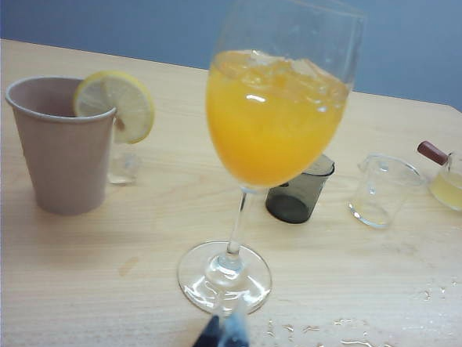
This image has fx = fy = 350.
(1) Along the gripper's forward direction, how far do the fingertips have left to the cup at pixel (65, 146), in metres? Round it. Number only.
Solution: 0.17
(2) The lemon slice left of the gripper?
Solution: Yep.
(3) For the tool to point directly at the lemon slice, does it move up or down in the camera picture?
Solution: up
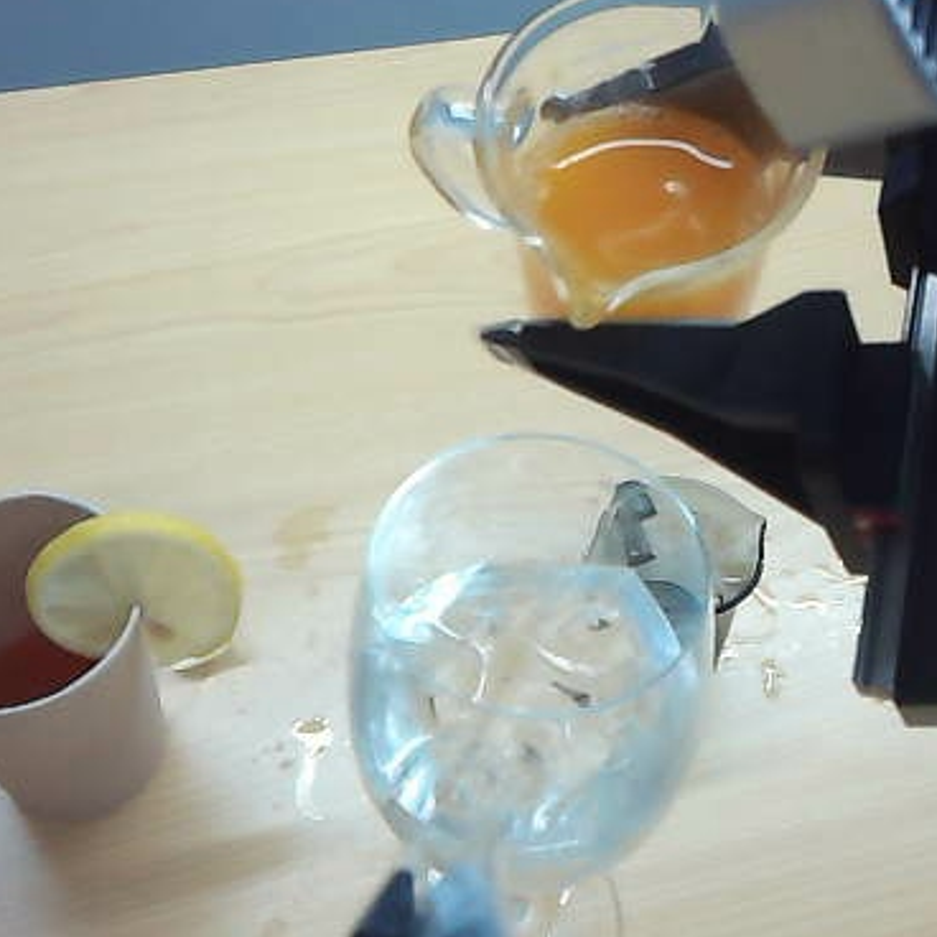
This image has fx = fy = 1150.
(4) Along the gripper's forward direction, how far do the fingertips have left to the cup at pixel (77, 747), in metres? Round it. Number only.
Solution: 0.19
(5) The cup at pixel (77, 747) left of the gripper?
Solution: Yep.
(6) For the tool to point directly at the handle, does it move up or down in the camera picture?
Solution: up
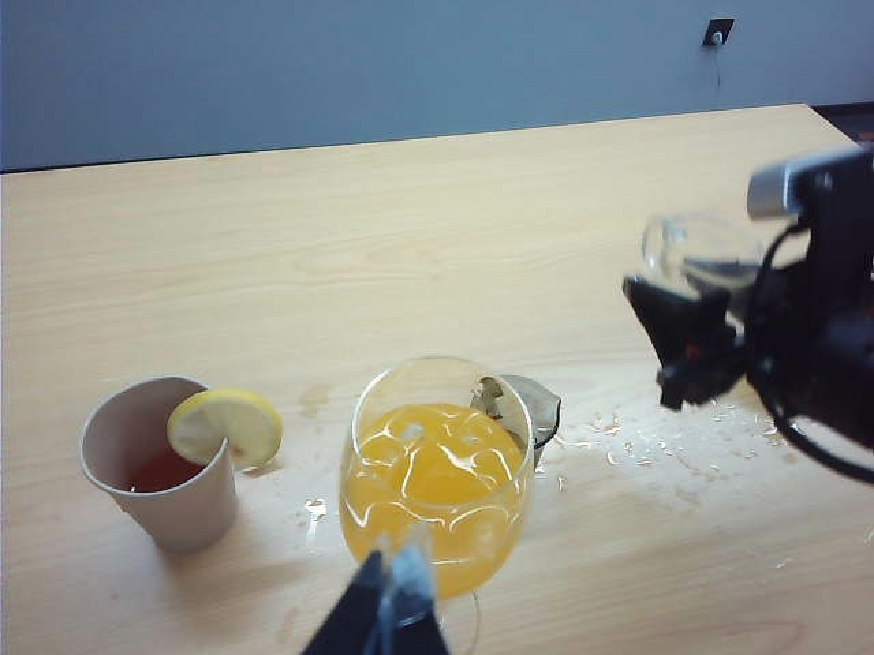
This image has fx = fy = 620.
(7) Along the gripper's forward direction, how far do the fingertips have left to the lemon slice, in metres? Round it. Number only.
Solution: 0.20
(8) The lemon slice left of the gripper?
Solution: Yep.
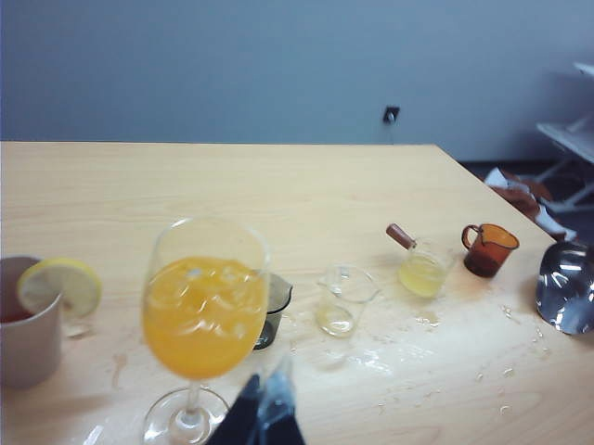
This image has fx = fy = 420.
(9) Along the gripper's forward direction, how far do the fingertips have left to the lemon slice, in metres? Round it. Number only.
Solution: 0.20
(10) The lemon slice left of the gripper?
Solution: Yep.
